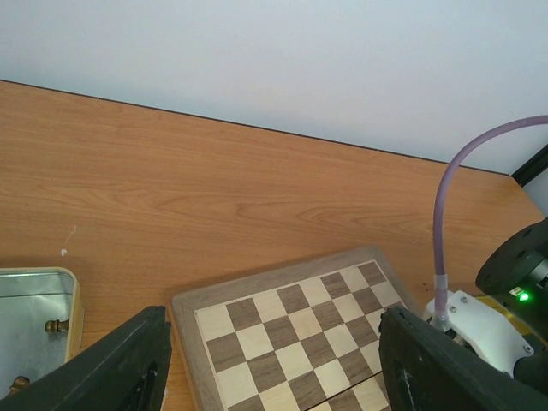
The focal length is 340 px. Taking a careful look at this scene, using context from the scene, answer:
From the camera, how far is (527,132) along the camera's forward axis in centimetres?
73.1

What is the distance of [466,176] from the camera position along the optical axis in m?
0.730

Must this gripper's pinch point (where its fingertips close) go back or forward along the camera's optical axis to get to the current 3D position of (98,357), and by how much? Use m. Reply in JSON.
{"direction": "back", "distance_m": 0.032}

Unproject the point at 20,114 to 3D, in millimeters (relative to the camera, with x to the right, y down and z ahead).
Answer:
(-350, -129, 462)

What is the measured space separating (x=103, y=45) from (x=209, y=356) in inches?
18.15

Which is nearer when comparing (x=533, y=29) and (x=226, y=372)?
(x=226, y=372)

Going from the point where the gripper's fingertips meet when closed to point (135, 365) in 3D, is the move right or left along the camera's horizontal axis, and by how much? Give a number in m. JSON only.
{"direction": "left", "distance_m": 0.031}

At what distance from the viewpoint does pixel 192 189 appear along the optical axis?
1.528 ft

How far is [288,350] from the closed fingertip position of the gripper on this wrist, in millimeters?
265

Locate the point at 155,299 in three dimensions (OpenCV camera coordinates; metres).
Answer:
(-0.122, 0.098, 0.352)

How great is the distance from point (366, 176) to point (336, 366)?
364 mm

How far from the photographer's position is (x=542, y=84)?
2.088 ft

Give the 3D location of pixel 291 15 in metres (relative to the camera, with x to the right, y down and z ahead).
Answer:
(0.030, -0.280, 0.489)

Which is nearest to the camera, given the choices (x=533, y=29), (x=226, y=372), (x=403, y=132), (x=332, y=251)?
(x=226, y=372)

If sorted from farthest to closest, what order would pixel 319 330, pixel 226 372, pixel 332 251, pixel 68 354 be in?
pixel 332 251 → pixel 319 330 → pixel 226 372 → pixel 68 354

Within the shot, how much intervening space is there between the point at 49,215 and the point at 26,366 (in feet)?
0.543

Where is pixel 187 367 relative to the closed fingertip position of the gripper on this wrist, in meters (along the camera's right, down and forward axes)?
(-0.076, 0.110, 0.204)

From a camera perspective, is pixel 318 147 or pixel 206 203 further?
pixel 318 147

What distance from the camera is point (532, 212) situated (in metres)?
0.712

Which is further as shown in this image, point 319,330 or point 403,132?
point 403,132

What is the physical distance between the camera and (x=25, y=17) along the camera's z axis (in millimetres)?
451

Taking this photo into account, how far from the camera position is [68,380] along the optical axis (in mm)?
56

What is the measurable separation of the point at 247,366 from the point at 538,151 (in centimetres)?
85.4

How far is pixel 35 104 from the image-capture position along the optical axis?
1.584 feet

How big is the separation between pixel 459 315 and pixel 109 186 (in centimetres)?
41.1

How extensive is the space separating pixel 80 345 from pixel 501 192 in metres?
0.821

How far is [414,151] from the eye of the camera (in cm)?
74.0
